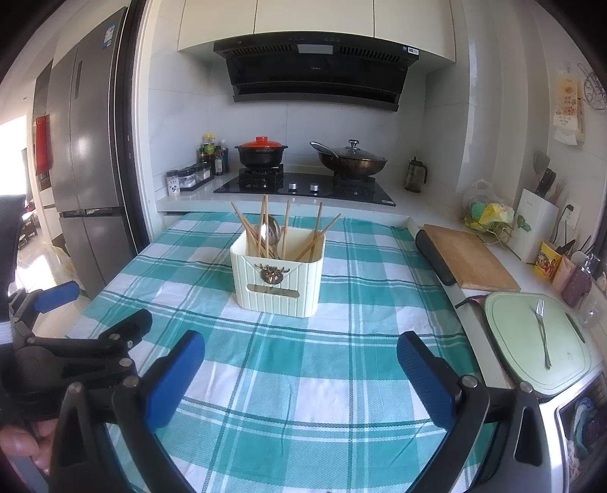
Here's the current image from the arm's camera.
Tell me if the spot at pixel (318,150) is nearer to the camera than 0.6 metres.
No
Tell me if the spot at pixel (149,346) is nearer to the camera than 0.76 metres.
Yes
Tell me if the spot at pixel (251,227) is nearer to the camera than 0.3 metres.
No
Tell me if the spot at pixel (379,131) is nearer to the camera than 2 metres.
Yes
Tell me if the spot at pixel (185,321) is nearer to the camera than 0.3 metres.
No
Tell me if the spot at pixel (385,289) is nearer to the camera than 0.32 metres.
No
What's the distance from my viewpoint to the spot at pixel (136,230)?
Approx. 0.848 metres
